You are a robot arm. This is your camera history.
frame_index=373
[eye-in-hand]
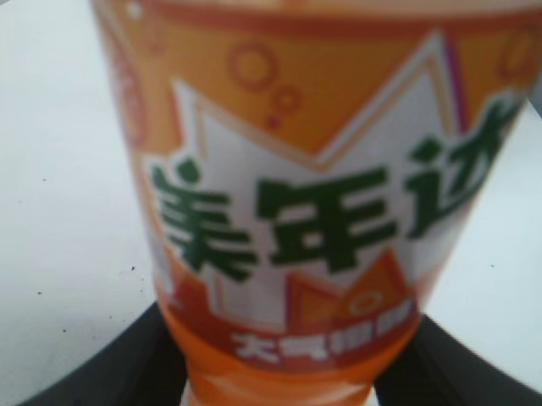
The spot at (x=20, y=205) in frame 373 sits 23.8 cm from the camera.
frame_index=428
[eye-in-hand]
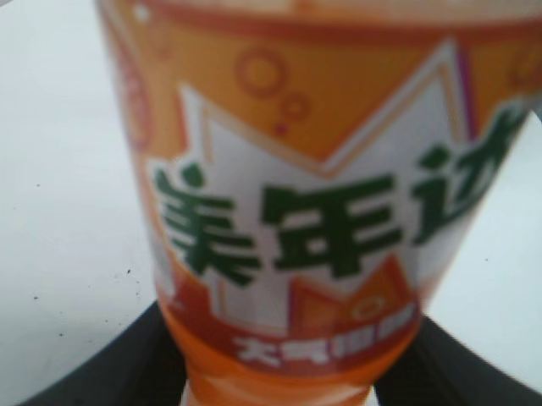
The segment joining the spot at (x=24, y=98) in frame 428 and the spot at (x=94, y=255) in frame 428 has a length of 17.9 cm.
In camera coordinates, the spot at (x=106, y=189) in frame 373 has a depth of 25.3 cm.
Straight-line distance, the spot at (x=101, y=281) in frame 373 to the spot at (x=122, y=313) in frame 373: 2.3 cm.
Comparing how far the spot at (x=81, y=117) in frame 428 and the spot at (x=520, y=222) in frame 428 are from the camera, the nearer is the spot at (x=520, y=222) in frame 428.
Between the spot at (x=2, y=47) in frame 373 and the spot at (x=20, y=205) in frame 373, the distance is 22.4 cm.
